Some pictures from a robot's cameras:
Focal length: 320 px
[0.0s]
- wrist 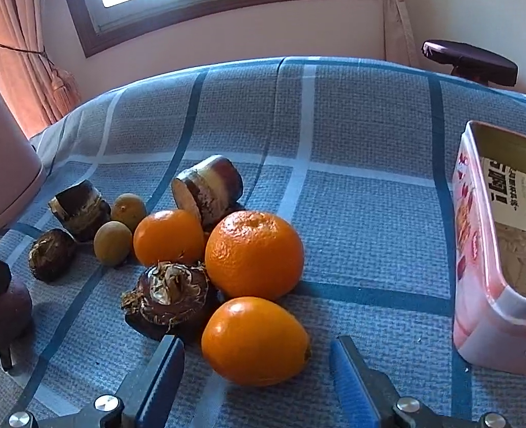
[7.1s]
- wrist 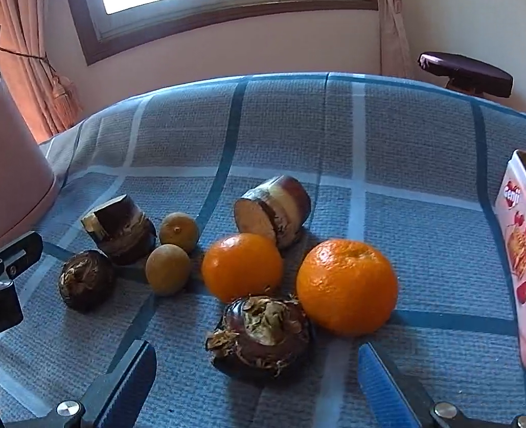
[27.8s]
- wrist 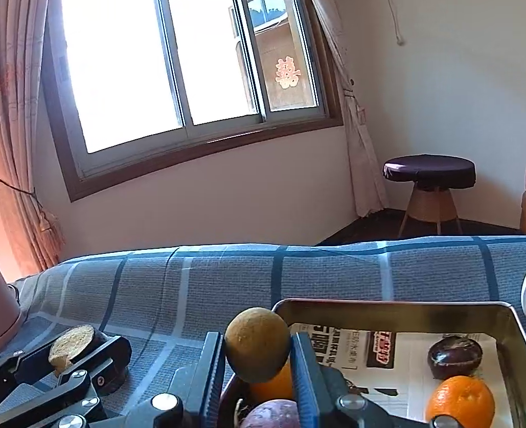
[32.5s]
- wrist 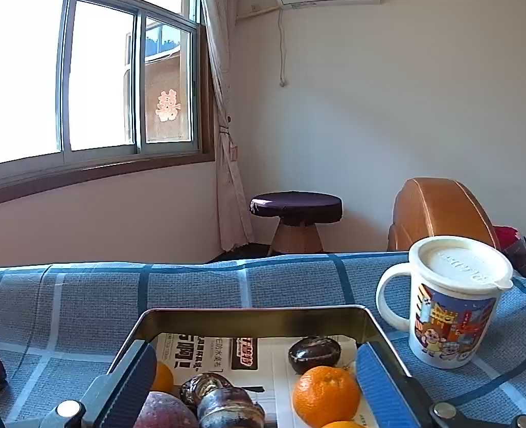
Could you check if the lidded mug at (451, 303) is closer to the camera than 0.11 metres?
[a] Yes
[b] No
[b] No
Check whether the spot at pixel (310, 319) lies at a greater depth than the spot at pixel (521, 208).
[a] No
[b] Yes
[a] No
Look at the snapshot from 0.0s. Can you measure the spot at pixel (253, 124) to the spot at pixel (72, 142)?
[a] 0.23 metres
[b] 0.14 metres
[a] 0.23 metres
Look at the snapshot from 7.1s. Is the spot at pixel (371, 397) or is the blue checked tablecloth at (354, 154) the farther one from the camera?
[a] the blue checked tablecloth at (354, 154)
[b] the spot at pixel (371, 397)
[a] the blue checked tablecloth at (354, 154)
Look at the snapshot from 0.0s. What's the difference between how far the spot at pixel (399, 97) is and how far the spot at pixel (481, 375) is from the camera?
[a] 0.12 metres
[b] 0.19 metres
[a] 0.12 metres
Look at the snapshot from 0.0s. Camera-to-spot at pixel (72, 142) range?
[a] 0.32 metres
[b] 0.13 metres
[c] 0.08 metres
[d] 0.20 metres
[a] 0.32 metres
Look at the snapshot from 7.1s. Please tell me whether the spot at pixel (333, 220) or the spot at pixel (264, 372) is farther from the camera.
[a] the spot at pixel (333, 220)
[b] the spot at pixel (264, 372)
[a] the spot at pixel (333, 220)
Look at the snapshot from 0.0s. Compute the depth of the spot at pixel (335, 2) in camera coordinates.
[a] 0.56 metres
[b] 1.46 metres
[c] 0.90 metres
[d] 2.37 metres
[b] 1.46 metres
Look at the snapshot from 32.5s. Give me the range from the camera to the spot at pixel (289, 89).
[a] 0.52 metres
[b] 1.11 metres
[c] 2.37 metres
[c] 2.37 metres
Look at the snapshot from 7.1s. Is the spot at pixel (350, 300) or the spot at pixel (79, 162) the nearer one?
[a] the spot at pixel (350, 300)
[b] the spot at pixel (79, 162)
[a] the spot at pixel (350, 300)
